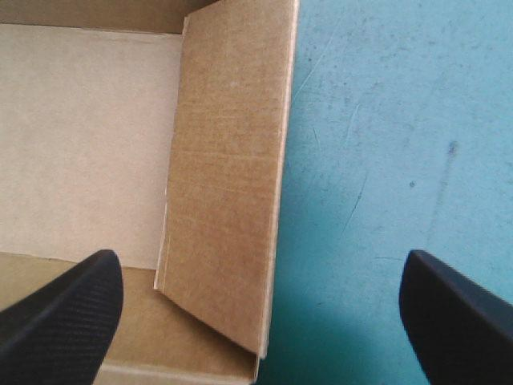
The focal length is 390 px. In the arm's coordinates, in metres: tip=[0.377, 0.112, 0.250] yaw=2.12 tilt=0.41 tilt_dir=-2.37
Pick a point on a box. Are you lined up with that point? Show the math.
Box: pixel (100, 75)
Spot straight below the gripper: (269, 252)
Error right in the picture ≈ -0.138 m
Error up in the picture ≈ 0.113 m
Picture right, in the arm's axes = (cos(yaw), sin(yaw)) = (cos(2.12), sin(2.12)) = (-0.522, 0.853)
Picture up, in the arm's axes = (-sin(yaw), cos(yaw)) = (-0.853, -0.522)
Move = error right × picture right + error up × picture up = -0.138 × (-0.522, 0.853) + 0.113 × (-0.853, -0.522) = (-0.024, -0.177) m
New position = tip + move = (0.377, 0.112) + (-0.024, -0.177) = (0.353, -0.065) m
Distance to move = √((-0.024)² + (-0.177)²) = 0.179 m
Lined up (within 0.02 m)? 0.179 ≥ 0.02, so no
